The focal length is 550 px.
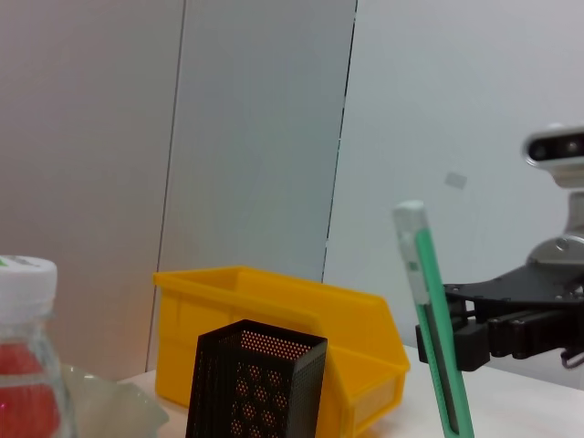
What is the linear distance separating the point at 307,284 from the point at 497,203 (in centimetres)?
38.6

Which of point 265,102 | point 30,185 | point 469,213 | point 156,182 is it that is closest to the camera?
point 30,185

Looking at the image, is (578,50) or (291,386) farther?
(578,50)

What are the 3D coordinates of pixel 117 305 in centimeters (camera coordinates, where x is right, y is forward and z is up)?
(-16.9, 56.2, -8.4)

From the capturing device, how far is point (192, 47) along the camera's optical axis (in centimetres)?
60.5

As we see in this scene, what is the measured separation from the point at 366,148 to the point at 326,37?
0.189 m

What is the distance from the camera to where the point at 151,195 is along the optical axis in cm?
58.1

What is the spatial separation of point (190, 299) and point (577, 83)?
2.055ft

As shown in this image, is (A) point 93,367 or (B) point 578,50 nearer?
(A) point 93,367

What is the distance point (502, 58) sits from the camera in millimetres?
832

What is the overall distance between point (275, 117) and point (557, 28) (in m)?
0.423

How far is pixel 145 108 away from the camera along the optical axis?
558 millimetres

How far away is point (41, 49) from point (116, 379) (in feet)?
1.079

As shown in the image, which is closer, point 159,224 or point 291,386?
point 291,386

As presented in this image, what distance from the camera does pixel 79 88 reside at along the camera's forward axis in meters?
0.490

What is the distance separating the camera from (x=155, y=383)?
1.817ft

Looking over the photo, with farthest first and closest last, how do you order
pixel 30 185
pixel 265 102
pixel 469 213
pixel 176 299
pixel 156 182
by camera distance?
pixel 469 213
pixel 265 102
pixel 156 182
pixel 176 299
pixel 30 185

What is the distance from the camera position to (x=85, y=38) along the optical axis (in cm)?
48.8

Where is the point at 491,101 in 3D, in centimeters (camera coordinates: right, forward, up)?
(30.8, 83.8, 18.0)

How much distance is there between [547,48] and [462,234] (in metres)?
0.291

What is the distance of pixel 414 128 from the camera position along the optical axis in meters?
0.891

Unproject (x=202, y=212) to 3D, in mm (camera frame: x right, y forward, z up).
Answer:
(-99, 656, 11)

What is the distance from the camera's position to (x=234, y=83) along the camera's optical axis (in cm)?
67.8
